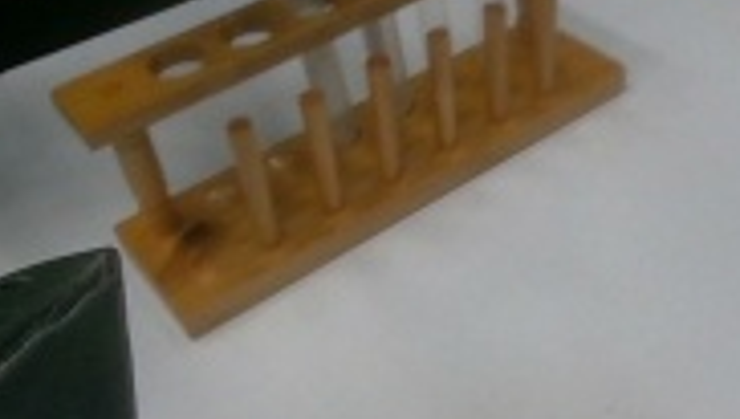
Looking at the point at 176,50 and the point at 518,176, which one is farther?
the point at 518,176

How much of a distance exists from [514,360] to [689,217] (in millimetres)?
105

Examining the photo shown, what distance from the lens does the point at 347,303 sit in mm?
351

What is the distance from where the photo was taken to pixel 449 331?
333 mm

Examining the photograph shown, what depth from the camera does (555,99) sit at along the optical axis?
1.340ft

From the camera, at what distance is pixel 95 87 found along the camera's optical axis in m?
0.332

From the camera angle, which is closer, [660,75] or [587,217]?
[587,217]

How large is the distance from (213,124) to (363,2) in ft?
0.425

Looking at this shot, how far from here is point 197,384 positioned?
33.1 cm

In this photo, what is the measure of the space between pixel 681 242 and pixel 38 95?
1.132ft

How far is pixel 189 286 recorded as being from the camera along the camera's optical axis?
0.351m

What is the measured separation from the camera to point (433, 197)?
385mm

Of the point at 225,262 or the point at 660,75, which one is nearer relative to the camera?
the point at 225,262

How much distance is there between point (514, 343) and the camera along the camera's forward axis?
1.062 ft

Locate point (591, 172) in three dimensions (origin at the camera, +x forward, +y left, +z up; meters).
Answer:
(0.389, -0.100, 0.016)

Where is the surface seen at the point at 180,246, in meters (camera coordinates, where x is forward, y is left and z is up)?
(0.368, 0.076, -0.015)

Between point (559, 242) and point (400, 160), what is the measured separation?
2.95 inches

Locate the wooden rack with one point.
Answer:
(351, 103)
